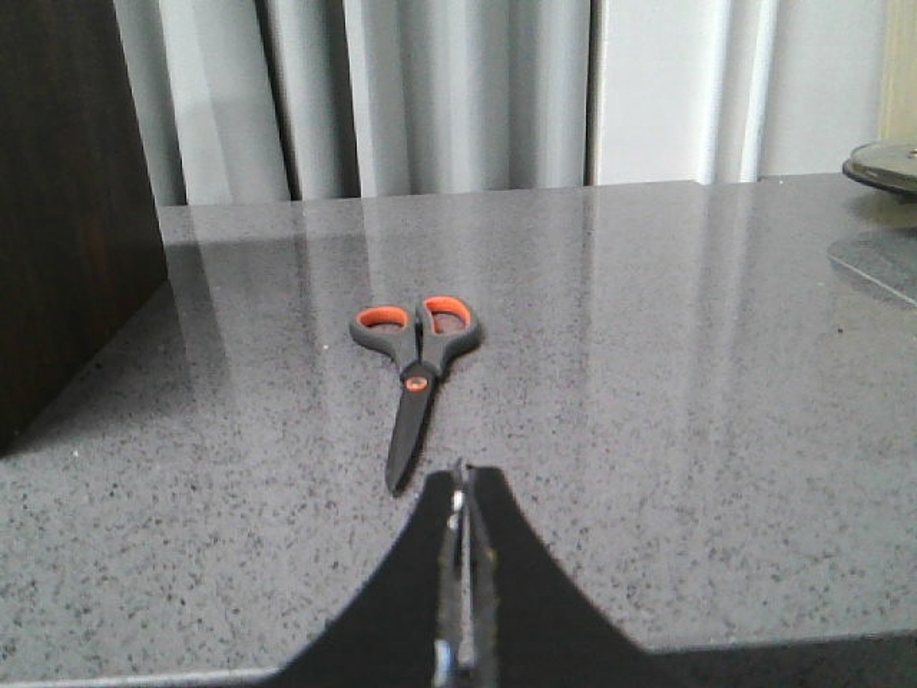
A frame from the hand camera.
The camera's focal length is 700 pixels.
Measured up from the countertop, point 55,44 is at 17.0 cm.
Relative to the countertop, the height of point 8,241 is 8.5 cm.
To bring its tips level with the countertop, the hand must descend 10.0 cm.
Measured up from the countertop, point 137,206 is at 6.4 cm.
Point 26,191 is 10.4 cm above the countertop.
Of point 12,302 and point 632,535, point 632,535 is lower.
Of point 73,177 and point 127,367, point 127,367 is lower.
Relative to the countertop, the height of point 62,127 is 12.8 cm.
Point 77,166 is 10.5 cm above the countertop.
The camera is 17.6 cm above the countertop.
